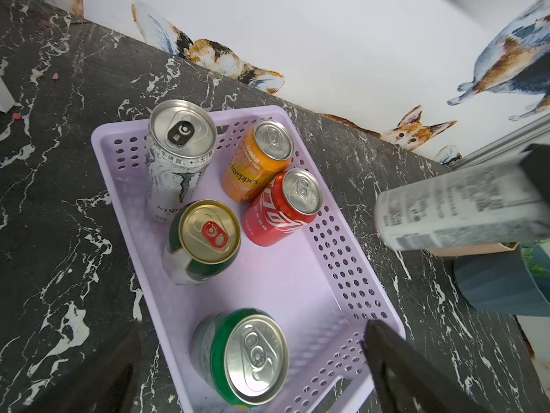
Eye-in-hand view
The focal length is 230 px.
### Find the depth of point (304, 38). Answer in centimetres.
around 41.8 cm

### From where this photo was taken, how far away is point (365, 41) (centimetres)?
around 43.0 cm

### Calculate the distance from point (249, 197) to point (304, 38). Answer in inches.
around 11.9 in

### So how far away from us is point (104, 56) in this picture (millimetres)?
around 334 mm

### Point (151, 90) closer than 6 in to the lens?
no

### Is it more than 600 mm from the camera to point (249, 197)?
no

